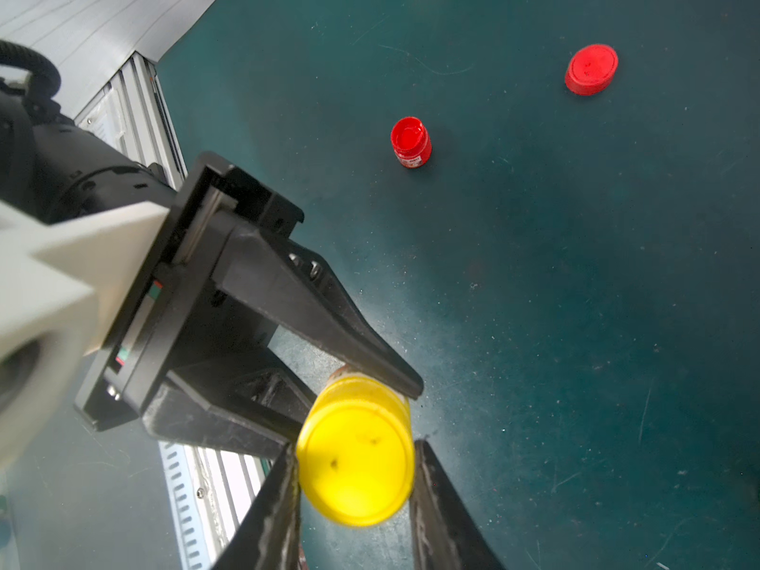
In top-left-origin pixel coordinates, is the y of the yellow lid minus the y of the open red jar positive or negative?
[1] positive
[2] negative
1
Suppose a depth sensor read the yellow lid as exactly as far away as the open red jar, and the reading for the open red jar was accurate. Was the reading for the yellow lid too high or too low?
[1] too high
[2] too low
1
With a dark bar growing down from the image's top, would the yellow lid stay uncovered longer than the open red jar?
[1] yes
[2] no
1
